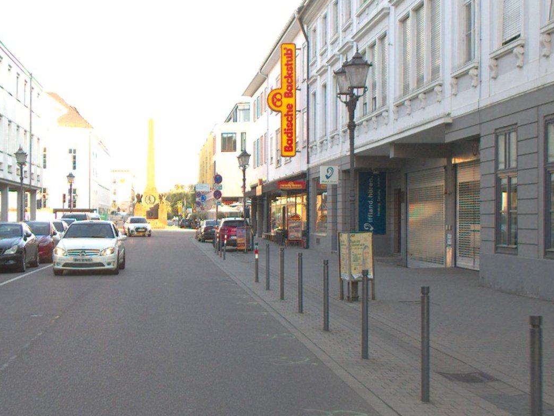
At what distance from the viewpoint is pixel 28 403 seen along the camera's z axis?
6799 mm

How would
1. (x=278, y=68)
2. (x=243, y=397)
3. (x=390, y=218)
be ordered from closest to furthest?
(x=243, y=397), (x=390, y=218), (x=278, y=68)

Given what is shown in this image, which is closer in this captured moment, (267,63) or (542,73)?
(542,73)

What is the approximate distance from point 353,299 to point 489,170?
5092mm

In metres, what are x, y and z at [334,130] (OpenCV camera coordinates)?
(2.42, -3.11, 36.90)

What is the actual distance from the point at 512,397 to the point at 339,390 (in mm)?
1542

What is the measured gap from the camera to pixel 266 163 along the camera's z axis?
60141 millimetres

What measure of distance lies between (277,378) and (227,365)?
94cm

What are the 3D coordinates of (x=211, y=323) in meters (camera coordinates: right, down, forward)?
(-0.96, 1.61, 12.59)

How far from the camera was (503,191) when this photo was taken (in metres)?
19.0

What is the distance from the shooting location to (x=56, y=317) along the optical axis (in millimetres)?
12610

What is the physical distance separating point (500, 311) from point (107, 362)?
7646mm

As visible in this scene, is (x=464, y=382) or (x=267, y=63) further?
(x=267, y=63)

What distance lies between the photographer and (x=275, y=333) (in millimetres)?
11565

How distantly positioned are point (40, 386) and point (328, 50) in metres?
32.0

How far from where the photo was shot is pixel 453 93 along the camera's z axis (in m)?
21.9

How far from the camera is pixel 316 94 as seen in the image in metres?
41.1

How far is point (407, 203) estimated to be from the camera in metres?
32.8

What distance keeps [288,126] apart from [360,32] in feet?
48.3

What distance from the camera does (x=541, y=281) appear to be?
665 inches

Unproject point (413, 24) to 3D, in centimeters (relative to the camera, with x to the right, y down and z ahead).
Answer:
(394, -506, 2551)

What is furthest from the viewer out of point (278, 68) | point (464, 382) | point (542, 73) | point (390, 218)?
point (278, 68)

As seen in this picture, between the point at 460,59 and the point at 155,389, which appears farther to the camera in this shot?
the point at 460,59
